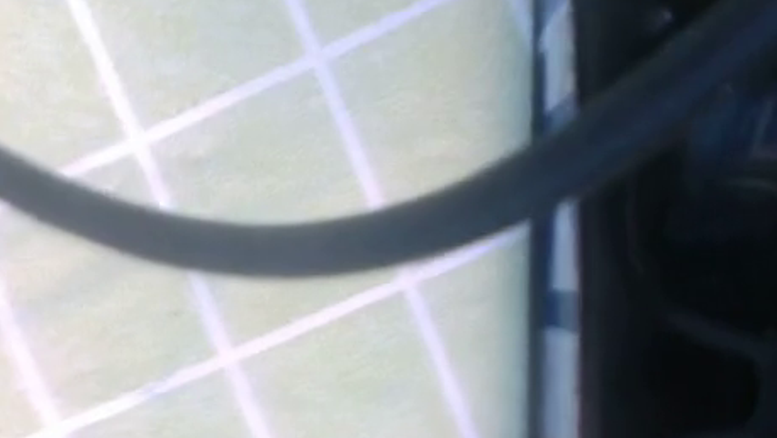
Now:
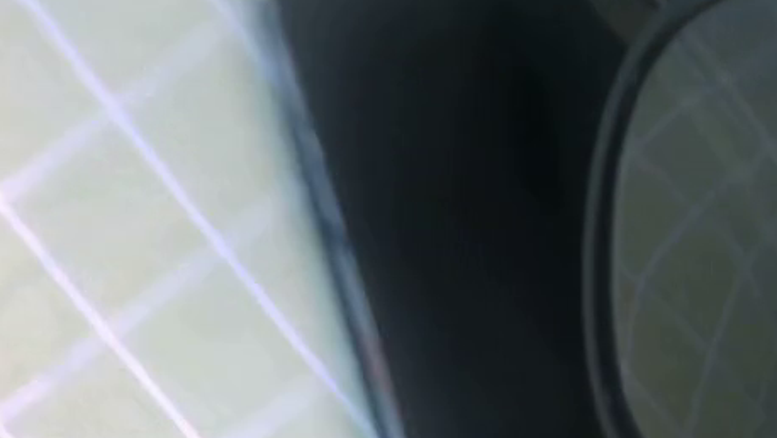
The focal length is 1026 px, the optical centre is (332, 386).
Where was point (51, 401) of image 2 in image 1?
[137, 426]
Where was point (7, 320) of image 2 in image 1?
[110, 306]
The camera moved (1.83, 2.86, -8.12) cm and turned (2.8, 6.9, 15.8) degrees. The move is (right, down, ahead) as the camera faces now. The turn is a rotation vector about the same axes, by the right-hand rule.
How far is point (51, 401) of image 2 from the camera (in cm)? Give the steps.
Same point in image 1: (137, 426)
Lens distortion: small
Corrected for the turn = (137, 426) rotated by (-2.8, -6.9, -15.8) degrees = (32, 549)
Parallax in y = 549 - 401 = 148 px
Pixels from centre = 549 - 386 = 163 px
Depth = (focal length * move down - pixels from centre * move ahead) / parallax = (1026 * 2.86 - 163 * (-8.12)) / 148 = (2934.36 - (-1323.56)) / 148 = 4257.92 / 148 = 28.8 cm
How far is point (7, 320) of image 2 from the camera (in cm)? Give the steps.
Same point in image 1: (110, 306)
Lens distortion: small
Corrected for the turn = (110, 306) rotated by (-2.8, -6.9, -15.8) degrees = (-29, 437)
Parallax in y = 437 - 320 = 117 px
Pixels from centre = 437 - 386 = 51 px
Depth = (focal length * move down - pixels from centre * move ahead) / parallax = (1026 * 2.86 - 51 * (-8.12)) / 117 = (2934.36 - (-414.12)) / 117 = 3348.48 / 117 = 28.6 cm
